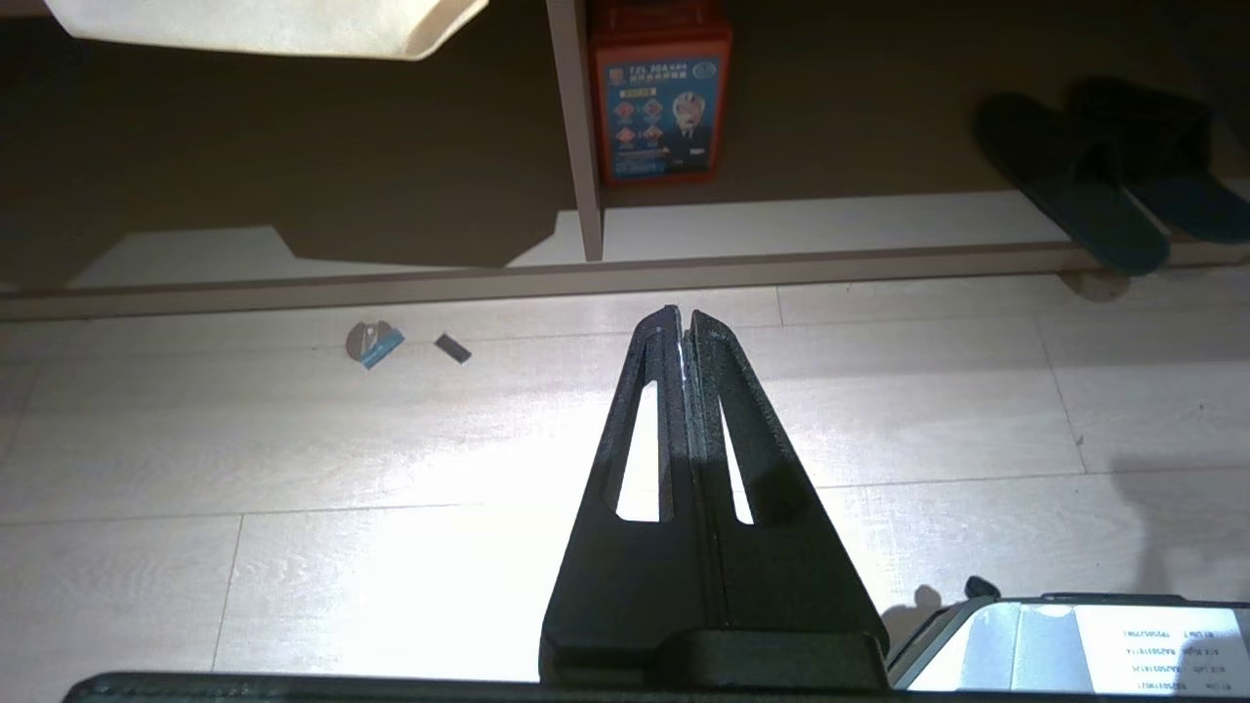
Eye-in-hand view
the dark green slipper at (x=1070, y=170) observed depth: 698 mm.
